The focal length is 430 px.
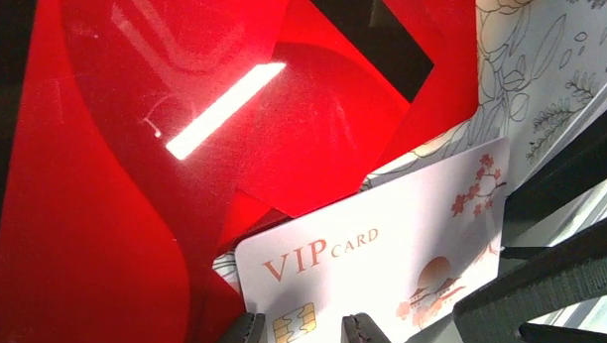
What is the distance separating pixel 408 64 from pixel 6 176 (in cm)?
8.0

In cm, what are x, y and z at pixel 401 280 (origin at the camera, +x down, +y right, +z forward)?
(3.0, 2.7, 11.8)

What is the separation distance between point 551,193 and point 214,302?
0.111 metres

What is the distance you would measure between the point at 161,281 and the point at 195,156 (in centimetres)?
2.5

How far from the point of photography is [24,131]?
6.0cm

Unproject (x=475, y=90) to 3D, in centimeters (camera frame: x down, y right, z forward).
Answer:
(-2.1, 4.5, 11.4)

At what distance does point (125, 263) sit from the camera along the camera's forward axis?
0.074m

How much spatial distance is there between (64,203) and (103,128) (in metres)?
0.013

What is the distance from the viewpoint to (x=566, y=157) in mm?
134

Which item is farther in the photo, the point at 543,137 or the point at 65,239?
the point at 543,137

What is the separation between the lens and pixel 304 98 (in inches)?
3.35

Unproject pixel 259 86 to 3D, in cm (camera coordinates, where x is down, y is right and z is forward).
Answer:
(-1.5, -0.8, 7.9)

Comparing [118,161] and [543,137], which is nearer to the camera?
[118,161]

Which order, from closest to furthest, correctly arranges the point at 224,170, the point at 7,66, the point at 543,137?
1. the point at 7,66
2. the point at 224,170
3. the point at 543,137

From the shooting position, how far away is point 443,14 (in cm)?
9.9

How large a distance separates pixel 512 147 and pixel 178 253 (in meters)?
0.104

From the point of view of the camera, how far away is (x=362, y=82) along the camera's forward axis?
0.092 metres

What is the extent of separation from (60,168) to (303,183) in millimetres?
46

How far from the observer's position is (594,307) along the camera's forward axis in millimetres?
204

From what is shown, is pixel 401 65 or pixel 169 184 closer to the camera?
pixel 169 184

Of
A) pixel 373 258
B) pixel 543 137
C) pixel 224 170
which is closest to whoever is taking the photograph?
pixel 224 170

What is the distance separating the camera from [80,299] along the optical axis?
0.236ft

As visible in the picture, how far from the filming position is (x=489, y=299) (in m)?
0.109
